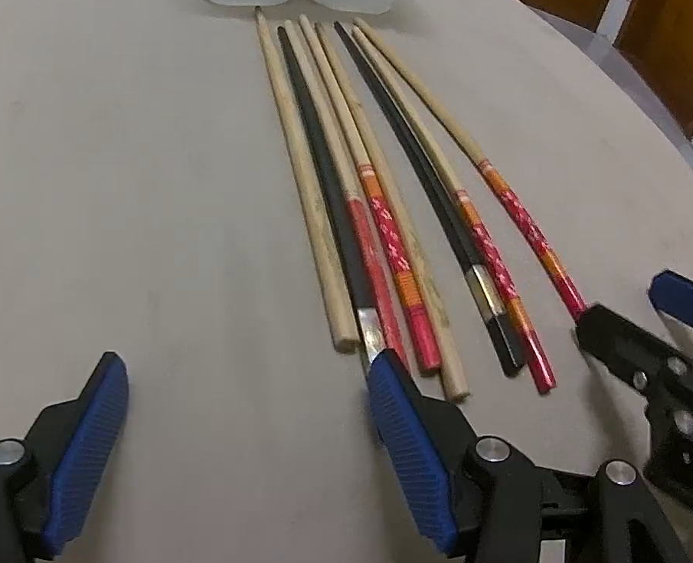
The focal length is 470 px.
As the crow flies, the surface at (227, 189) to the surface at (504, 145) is 14.6 cm.
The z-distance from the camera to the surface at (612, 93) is 32.5 cm.
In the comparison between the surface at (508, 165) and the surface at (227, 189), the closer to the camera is the surface at (227, 189).
